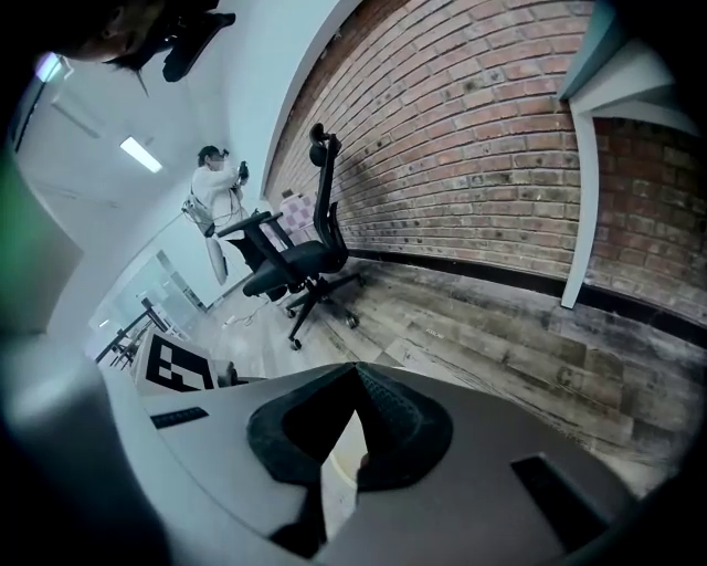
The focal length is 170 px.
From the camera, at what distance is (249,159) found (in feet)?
6.542

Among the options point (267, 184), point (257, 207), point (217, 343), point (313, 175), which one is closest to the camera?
point (313, 175)

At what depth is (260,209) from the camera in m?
3.196

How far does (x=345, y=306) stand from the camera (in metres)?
1.096

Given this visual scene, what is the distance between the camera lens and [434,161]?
58.7 cm

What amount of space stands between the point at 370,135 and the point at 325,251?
2.220 feet

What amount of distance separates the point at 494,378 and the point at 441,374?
0.601ft

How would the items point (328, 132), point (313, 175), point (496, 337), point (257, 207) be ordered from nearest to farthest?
1. point (496, 337)
2. point (328, 132)
3. point (313, 175)
4. point (257, 207)

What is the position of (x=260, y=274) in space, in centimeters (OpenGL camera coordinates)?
(-49.6, 3.5, -78.7)

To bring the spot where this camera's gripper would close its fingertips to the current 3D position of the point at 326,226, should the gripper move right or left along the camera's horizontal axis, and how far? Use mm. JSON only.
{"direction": "left", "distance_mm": 141}

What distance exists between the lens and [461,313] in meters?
0.666

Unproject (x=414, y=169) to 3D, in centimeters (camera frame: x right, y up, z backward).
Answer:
(28.2, 53.6, -68.1)

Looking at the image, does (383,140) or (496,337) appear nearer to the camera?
(496,337)

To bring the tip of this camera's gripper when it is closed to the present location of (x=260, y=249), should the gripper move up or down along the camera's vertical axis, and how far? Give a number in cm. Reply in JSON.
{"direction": "up", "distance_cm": 19.3}

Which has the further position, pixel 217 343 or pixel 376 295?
pixel 217 343

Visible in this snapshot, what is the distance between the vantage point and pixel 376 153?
76.6 centimetres

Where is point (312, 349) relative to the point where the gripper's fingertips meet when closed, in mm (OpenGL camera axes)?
(-245, -340, -789)

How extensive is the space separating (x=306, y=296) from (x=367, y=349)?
604 millimetres

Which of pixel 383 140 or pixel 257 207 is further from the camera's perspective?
pixel 257 207

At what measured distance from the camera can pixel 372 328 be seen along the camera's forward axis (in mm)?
835

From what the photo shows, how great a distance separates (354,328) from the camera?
0.896m

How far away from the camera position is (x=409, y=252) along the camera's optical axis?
3.582 ft

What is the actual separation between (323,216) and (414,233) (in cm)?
54.8

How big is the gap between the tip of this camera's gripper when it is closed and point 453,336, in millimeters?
661

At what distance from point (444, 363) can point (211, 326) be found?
304.6 cm

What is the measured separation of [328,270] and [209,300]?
3822 millimetres

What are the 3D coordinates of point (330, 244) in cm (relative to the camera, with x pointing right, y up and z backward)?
(-13.2, 19.3, -85.2)
